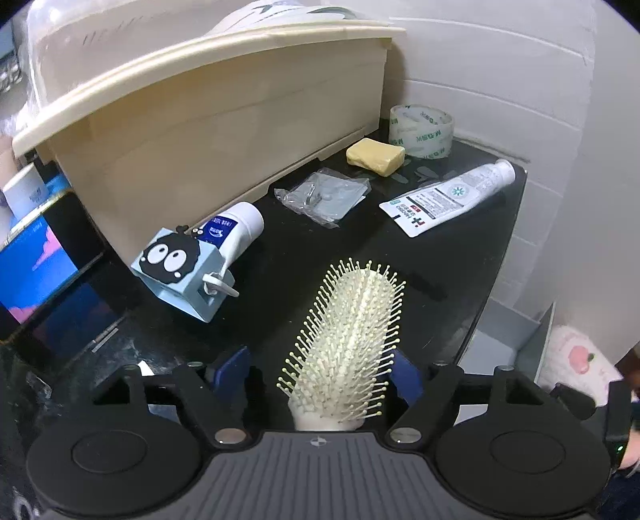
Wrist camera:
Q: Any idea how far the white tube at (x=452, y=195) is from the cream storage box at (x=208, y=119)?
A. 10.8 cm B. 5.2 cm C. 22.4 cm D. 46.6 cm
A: C
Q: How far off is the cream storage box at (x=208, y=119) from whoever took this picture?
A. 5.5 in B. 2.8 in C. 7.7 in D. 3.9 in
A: C
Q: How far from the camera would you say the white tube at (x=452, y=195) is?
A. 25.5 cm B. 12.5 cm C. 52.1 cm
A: A
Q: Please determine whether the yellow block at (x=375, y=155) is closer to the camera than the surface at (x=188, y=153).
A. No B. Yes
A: A
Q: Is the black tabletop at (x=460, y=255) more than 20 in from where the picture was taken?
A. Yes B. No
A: B
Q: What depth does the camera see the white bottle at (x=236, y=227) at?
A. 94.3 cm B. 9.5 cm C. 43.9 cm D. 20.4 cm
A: D
